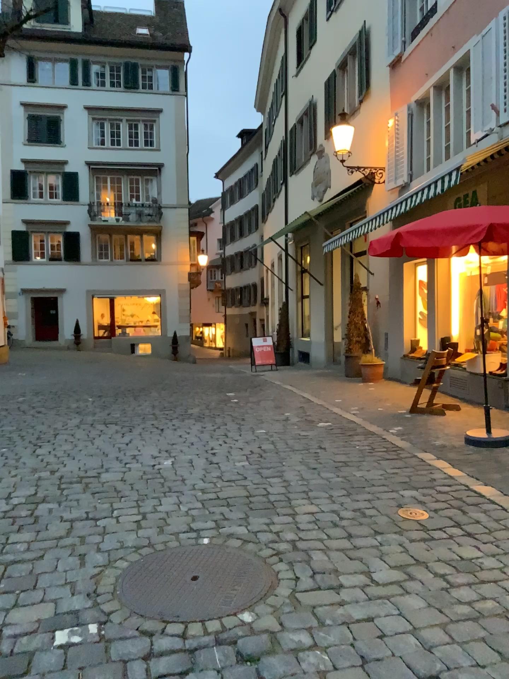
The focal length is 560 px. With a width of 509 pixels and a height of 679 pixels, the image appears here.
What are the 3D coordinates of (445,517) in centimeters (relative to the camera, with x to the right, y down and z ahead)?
(118, 114, 346)

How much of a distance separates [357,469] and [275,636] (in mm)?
2353

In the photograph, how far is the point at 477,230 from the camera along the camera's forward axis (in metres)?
4.48

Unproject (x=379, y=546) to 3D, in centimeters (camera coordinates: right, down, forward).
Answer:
(68, 116, 304)

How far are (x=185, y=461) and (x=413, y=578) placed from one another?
7.84 feet

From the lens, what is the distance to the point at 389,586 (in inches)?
103

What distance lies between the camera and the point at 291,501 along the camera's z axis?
372cm

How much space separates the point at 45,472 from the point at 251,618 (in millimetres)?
2572

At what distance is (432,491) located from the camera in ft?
12.9

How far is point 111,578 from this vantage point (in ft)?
8.84

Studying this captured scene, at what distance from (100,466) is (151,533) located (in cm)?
144

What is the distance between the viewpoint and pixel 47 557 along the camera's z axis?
9.55 feet

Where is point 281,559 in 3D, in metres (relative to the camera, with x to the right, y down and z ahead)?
(0.14, 1.16, 2.86)

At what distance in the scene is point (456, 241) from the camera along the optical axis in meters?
4.68

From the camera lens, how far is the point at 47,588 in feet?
8.52

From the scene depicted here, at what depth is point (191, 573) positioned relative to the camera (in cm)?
272
